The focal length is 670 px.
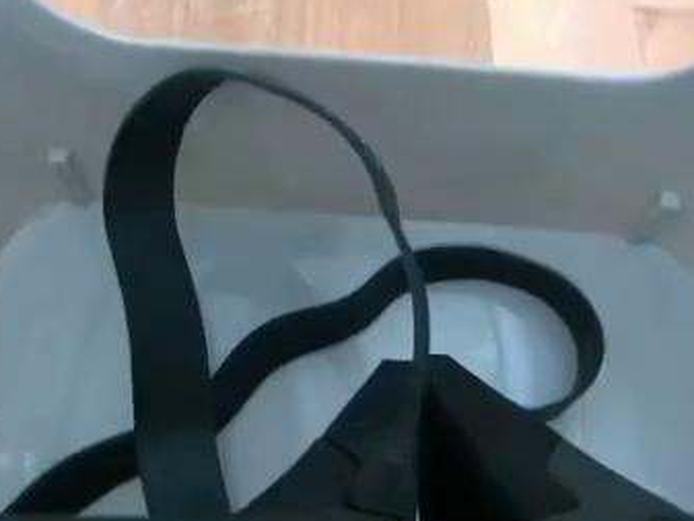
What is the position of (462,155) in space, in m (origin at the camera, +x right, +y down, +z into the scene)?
(0.026, -0.023, 0.147)

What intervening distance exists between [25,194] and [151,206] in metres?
0.04

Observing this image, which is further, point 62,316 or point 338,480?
point 62,316

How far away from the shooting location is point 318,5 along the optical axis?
20.7cm

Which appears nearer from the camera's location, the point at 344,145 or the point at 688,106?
the point at 688,106

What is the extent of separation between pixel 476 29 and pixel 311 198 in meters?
0.08

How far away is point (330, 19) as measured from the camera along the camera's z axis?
205 millimetres

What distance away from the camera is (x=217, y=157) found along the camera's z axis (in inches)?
6.11

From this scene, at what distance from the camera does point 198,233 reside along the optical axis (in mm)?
168

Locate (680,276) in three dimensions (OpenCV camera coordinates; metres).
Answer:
(0.083, 0.004, 0.165)

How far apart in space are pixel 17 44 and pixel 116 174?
0.108 ft

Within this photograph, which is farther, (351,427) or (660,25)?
(660,25)

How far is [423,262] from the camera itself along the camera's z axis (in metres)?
0.16

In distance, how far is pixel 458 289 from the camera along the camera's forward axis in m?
0.16

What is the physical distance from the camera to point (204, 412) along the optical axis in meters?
0.14

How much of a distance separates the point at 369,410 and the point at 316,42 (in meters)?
0.15

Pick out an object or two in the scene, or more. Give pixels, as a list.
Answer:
- dark band (421, 318)

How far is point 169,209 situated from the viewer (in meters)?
0.15
